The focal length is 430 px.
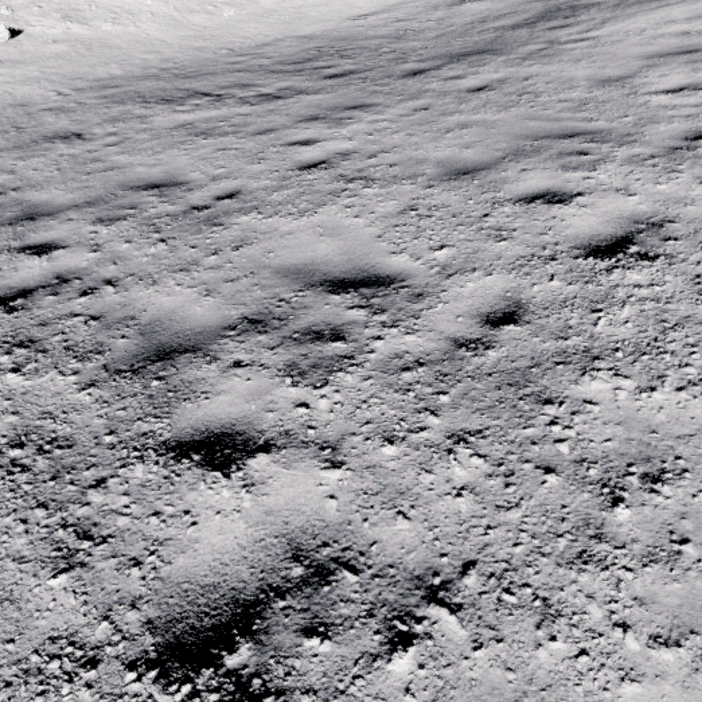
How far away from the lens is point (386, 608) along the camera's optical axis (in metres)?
2.01

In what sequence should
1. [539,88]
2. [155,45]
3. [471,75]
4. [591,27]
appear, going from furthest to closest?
[155,45] → [591,27] → [471,75] → [539,88]

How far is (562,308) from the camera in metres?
3.37

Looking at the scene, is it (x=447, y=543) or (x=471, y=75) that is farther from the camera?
(x=471, y=75)

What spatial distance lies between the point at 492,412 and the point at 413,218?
2.61 metres

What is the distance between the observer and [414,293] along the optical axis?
3.72 m

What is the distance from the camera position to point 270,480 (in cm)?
254

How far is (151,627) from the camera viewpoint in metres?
2.03

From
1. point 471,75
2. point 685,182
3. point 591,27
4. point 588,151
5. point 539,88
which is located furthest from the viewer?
point 591,27

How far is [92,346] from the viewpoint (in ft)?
11.9

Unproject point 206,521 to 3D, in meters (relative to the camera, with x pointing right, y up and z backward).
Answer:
(-0.80, -0.94, -2.39)

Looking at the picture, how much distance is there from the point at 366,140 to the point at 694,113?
443 centimetres

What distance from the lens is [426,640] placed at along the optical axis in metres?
1.91

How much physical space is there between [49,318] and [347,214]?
3.20 metres

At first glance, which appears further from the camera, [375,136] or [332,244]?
[375,136]

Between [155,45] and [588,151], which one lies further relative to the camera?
[155,45]

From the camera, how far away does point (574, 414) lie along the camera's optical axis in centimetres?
269

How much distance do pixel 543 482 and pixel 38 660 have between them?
8.60 ft

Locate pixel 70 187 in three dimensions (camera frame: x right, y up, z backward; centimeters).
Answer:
(-436, 254, -654)

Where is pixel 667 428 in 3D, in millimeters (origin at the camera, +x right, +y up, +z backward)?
(1842, -449, -2557)

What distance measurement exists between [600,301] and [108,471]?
12.1 feet

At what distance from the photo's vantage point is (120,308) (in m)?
4.00

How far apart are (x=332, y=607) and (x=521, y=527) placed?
101 centimetres
